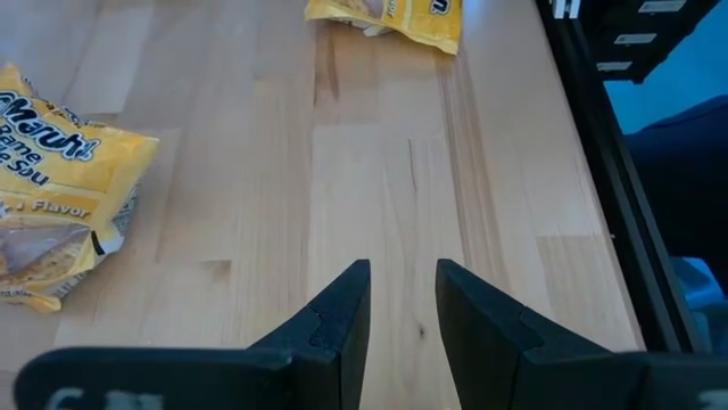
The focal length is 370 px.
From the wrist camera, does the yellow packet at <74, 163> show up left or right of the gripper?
left
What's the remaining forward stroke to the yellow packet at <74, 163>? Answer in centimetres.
roughly 10.1cm
